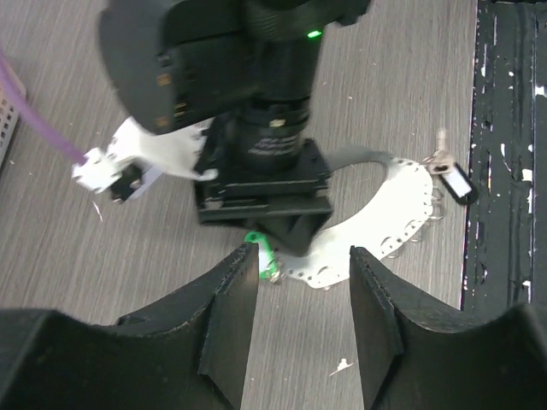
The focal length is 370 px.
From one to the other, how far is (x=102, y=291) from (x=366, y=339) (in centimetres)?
34.7

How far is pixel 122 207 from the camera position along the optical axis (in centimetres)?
40.3

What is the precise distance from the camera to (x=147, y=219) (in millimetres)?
394

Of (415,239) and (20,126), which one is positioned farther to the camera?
(20,126)

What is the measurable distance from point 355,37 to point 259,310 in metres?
0.315

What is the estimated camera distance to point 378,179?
366 millimetres

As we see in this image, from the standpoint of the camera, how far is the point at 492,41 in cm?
38.4

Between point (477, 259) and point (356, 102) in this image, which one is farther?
point (356, 102)

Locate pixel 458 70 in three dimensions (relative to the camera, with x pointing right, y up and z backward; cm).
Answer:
(20.1, 14.6, -38.2)

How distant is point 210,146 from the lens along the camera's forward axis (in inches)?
10.55

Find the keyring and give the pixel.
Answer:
(403, 196)

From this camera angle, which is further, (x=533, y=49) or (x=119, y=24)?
(x=533, y=49)

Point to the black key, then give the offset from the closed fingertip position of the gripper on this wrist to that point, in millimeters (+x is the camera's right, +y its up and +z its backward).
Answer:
[457,183], offset (171, 40, -201)

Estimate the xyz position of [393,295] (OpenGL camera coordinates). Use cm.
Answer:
(3.0, -2.2, -8.8)

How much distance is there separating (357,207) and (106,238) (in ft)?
0.850

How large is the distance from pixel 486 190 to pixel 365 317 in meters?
0.308

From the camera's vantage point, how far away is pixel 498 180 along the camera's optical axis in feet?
1.129

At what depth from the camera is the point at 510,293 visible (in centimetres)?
31.6

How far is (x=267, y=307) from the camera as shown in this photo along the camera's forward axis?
1.152 ft
